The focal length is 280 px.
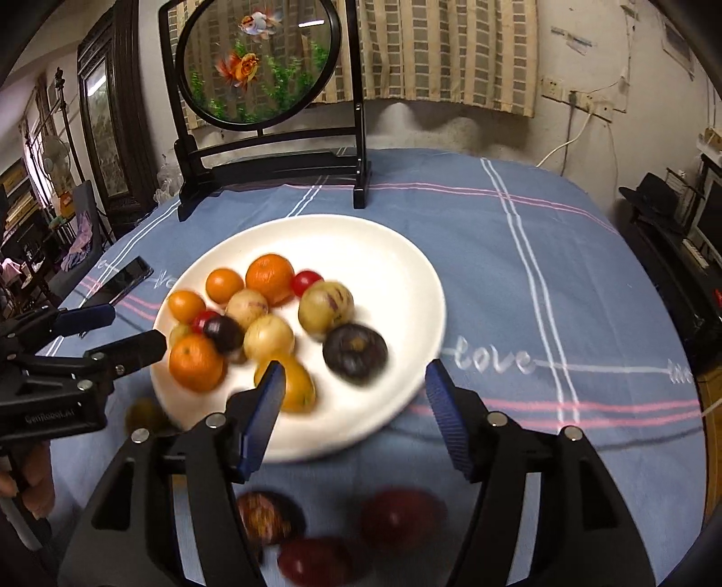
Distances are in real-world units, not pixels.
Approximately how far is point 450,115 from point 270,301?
3.135 feet

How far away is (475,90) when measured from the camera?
602 millimetres

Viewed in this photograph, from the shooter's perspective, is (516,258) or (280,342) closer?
(280,342)

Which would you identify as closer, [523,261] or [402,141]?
[523,261]

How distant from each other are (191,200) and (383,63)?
767 mm

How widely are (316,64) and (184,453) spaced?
0.451m

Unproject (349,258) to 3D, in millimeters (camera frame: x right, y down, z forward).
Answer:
(-8, -37, 277)

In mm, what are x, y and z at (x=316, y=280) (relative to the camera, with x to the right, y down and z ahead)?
(-35, -12, 231)

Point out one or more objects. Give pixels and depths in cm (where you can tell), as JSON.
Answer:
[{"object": "black-framed round goldfish screen", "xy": [257, 63]}, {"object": "white plate", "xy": [397, 253], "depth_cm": 25.4}]

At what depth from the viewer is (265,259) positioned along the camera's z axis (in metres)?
0.232

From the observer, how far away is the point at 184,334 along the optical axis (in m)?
0.196

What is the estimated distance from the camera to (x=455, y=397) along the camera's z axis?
89 millimetres

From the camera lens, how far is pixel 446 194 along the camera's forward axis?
370 mm

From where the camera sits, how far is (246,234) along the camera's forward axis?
29.2cm

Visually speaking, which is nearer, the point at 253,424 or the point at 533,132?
the point at 253,424

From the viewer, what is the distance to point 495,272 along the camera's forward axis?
252 millimetres

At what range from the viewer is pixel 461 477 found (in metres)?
0.136

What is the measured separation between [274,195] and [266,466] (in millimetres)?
401
